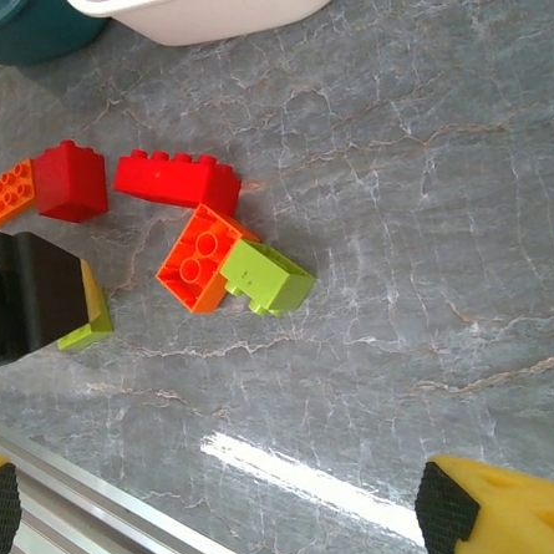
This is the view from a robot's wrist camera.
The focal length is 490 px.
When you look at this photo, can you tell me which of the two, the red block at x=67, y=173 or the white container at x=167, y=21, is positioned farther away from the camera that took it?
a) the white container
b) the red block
b)
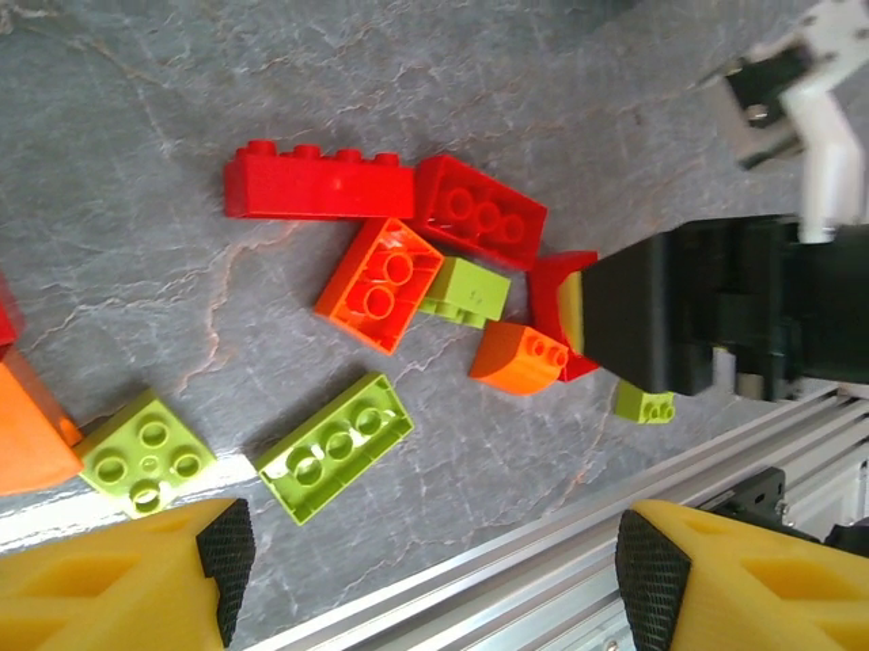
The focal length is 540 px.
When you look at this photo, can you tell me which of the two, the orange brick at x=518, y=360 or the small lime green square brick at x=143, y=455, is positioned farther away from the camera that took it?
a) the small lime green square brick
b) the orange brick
b)
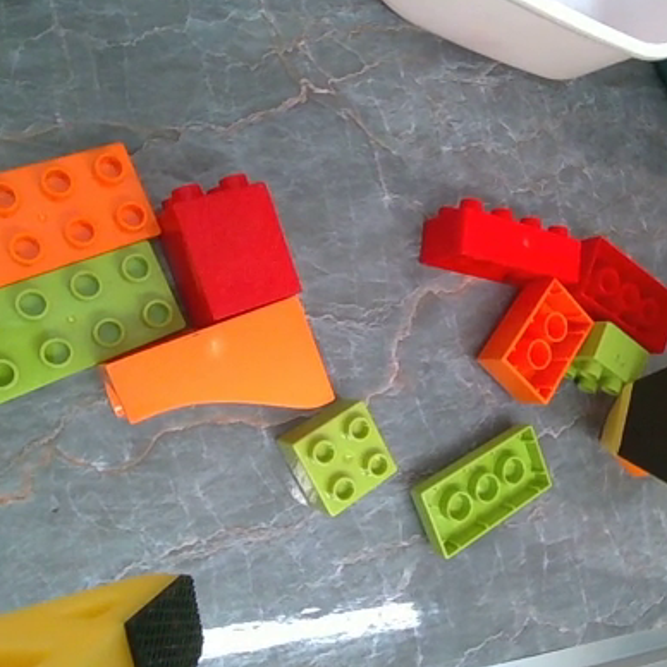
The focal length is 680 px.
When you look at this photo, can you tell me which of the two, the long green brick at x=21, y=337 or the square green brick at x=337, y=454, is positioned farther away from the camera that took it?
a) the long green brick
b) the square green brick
b)
